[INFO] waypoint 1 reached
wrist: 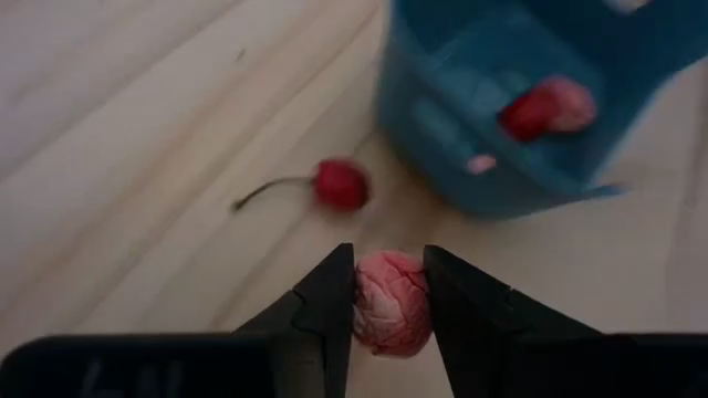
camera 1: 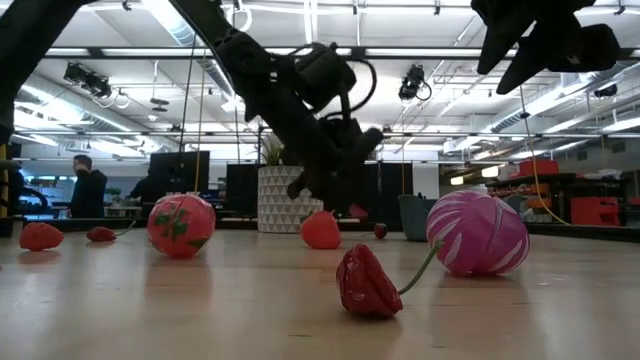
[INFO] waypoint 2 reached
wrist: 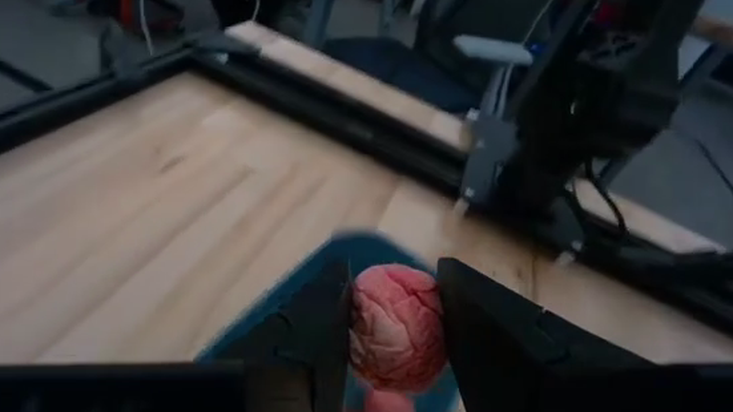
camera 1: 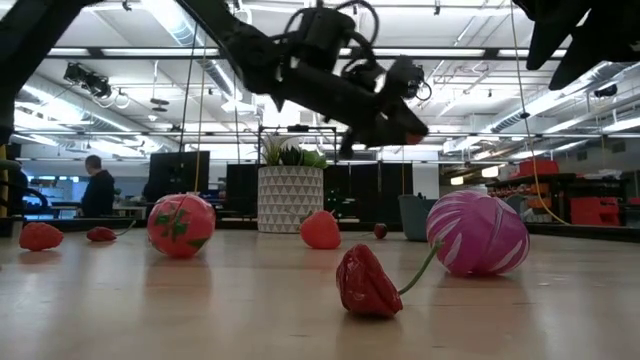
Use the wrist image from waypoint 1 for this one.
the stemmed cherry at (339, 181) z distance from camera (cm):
14.0
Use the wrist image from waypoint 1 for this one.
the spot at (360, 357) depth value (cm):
13.1
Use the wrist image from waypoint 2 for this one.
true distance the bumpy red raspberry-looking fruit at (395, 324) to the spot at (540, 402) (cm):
3.7
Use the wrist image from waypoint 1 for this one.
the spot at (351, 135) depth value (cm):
16.4
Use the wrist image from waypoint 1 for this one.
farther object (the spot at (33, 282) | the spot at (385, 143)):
spot at (385, 143)
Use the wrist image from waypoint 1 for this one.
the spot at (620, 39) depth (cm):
18.1
